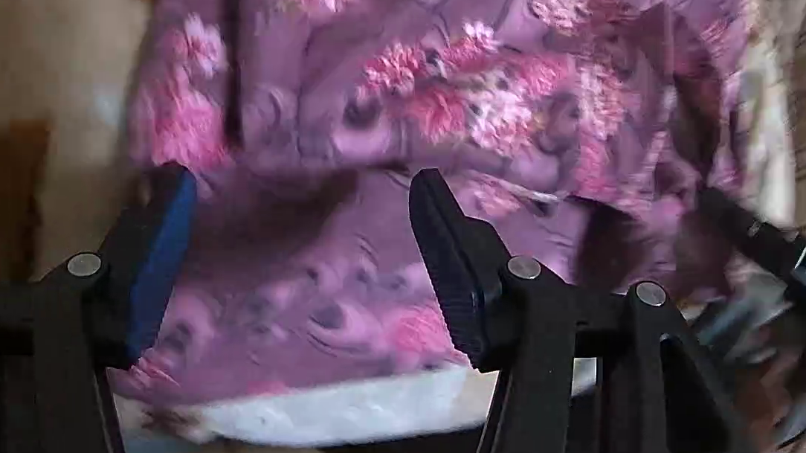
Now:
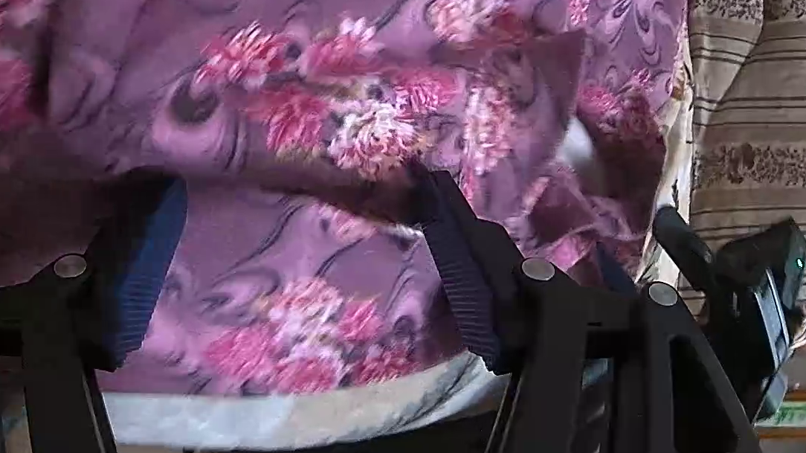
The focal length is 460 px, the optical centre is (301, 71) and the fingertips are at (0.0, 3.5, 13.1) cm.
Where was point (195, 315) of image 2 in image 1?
[380, 299]
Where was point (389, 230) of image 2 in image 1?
[531, 199]
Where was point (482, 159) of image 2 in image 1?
[603, 125]
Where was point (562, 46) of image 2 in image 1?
[648, 18]
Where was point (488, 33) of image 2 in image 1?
[586, 15]
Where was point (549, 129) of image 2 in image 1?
[654, 90]
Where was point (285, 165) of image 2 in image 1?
[441, 152]
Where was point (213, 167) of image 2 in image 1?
[384, 163]
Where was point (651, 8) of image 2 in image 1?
out of view
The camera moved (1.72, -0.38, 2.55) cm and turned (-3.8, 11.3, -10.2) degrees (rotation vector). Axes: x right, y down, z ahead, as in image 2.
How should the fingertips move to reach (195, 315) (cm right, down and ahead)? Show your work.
Same point in image 1: (380, 299)
Lens distortion: too large to triangulate
Estimated depth ≈ 12.0 cm
Right of the camera ≈ -3.1 cm
Down from the camera ≈ 7.2 cm
From the fingertips = (right, down, depth) − fingertips = (-3.1, 7.2, 12.0) − (0.0, 3.5, 13.1) = (-3.1, 3.7, -1.1) cm
Between the fingers? no
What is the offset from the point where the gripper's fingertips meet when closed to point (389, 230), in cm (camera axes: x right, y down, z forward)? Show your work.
Same point in image 1: (531, 199)
Lens distortion: too large to triangulate
Estimated depth ≈ 15.3 cm
Right of the camera ≈ 3.1 cm
Down from the camera ≈ 5.6 cm
From the fingertips = (right, down, depth) − fingertips = (3.1, 5.6, 15.3) − (0.0, 3.5, 13.1) = (3.1, 2.1, 2.2) cm
Between the fingers? no
